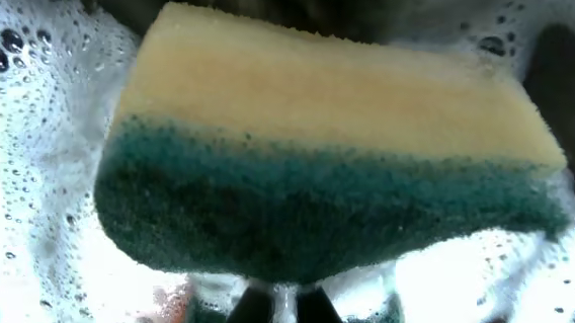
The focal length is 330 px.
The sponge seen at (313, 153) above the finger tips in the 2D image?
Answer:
Yes
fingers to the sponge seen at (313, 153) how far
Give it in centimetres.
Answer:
About 5.2 cm
